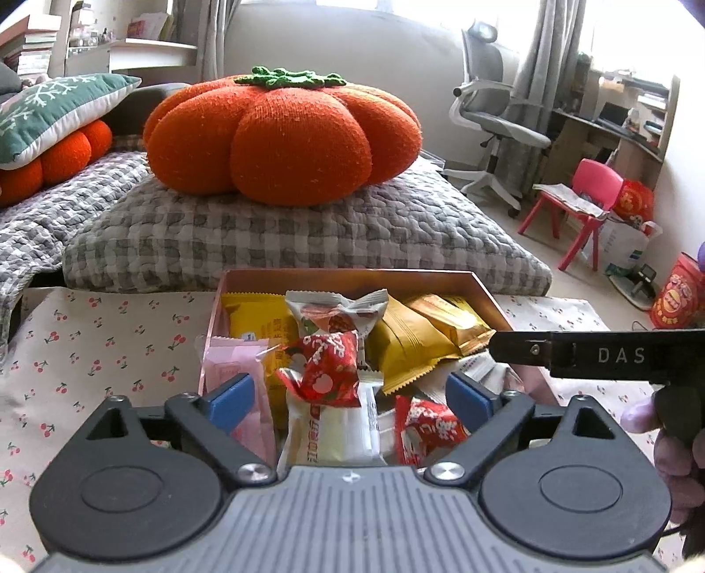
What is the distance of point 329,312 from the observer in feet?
0.74

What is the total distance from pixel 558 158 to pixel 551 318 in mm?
2053

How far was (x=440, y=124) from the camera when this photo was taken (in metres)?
1.96

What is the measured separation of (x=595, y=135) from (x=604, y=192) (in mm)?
750

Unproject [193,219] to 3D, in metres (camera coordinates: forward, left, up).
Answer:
(0.311, 0.165, 0.085)

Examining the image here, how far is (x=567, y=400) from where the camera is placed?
10.48 inches

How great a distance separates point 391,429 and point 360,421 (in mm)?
34

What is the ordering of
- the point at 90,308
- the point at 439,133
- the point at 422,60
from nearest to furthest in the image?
the point at 90,308 < the point at 422,60 < the point at 439,133

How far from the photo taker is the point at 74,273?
277 millimetres

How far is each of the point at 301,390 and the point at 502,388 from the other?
14.5 centimetres

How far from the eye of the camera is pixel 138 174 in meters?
0.49

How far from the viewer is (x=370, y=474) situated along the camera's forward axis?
6.0cm

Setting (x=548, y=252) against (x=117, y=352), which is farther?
(x=548, y=252)

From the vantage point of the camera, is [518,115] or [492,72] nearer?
[492,72]

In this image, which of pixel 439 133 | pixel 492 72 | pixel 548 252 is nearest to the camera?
pixel 548 252

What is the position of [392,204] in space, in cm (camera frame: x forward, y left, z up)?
(38.2, -5.2, 11.5)

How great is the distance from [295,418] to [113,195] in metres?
0.49

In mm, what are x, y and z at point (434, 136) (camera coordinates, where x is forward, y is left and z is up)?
(2010, -583, 1126)

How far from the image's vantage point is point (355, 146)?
0.29 metres

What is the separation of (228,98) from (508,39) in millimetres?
2283

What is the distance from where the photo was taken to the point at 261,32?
4.723 feet

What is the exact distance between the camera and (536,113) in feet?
5.27

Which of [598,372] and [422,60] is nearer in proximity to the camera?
[598,372]
